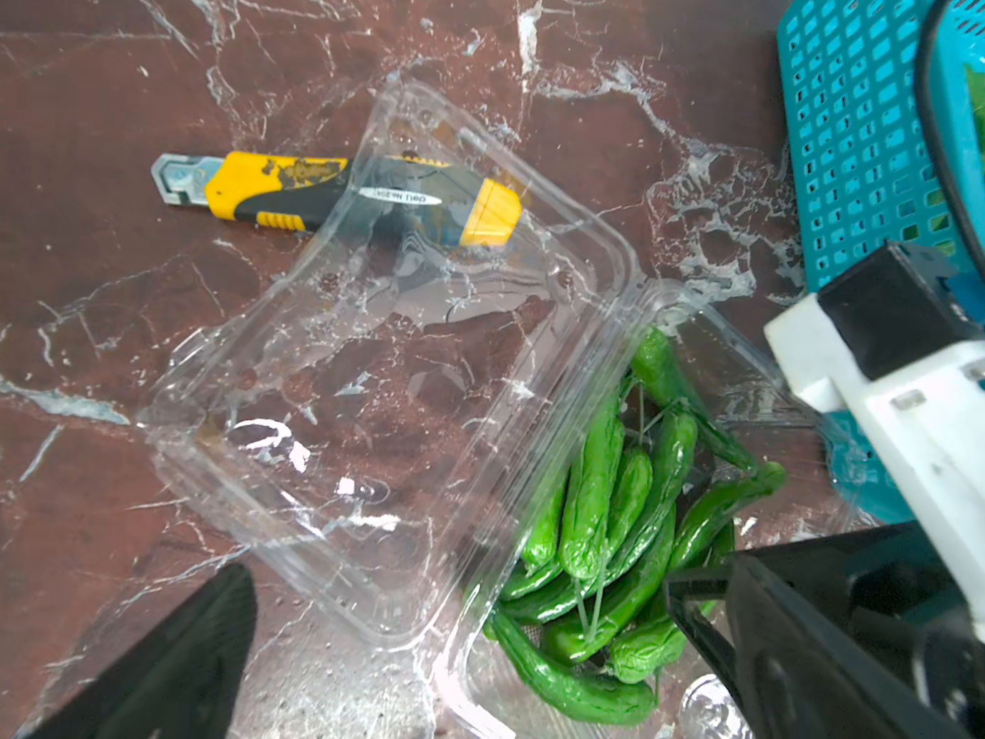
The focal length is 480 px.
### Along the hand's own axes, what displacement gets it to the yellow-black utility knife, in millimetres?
left: 11, up: 27, forward: 152

